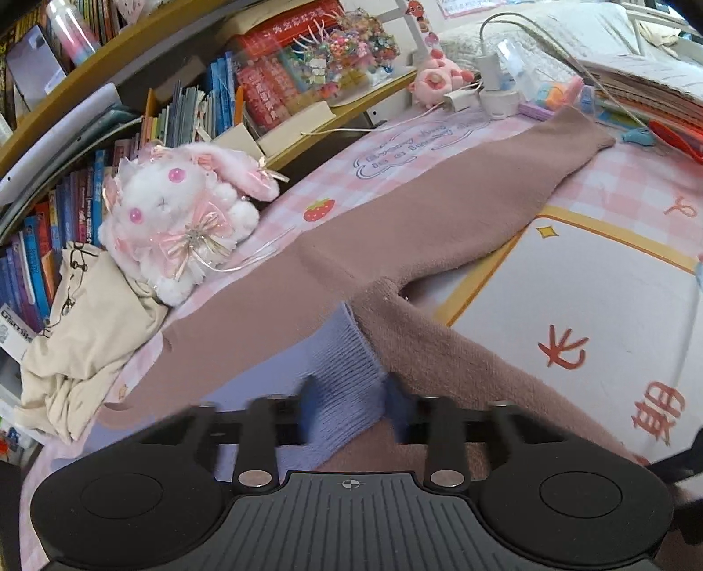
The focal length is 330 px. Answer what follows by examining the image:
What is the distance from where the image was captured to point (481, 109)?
1.175ft

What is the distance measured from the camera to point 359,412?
156 mm

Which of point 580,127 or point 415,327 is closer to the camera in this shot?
point 415,327

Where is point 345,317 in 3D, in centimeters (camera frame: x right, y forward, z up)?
(-0.4, 18.2, -0.7)

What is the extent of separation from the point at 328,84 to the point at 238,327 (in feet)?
1.387

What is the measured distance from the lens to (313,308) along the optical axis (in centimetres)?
22.1

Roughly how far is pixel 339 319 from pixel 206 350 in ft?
0.422

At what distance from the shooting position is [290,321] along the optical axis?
0.222 m

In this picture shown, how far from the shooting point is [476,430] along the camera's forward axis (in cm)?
8.5

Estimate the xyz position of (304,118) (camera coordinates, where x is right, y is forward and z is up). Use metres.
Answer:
(-0.072, 0.433, 0.278)

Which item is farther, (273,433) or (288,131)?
(288,131)

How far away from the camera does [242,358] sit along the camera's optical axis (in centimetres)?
22.1

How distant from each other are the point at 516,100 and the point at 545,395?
35.6 cm

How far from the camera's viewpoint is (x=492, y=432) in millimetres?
79

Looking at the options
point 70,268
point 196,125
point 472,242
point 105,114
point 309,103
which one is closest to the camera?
point 472,242

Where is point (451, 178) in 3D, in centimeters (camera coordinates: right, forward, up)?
(8.2, 25.0, 10.4)

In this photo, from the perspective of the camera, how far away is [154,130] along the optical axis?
36.4 centimetres

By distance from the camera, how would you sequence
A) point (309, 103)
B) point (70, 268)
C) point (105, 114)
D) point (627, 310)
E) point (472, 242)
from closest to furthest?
point (627, 310) → point (472, 242) → point (105, 114) → point (70, 268) → point (309, 103)

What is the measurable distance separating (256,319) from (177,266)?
0.163 m

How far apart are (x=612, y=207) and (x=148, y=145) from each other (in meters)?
0.448

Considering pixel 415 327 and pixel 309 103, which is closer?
pixel 415 327

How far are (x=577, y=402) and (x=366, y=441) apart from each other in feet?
0.340

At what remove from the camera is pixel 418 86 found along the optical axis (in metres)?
0.396
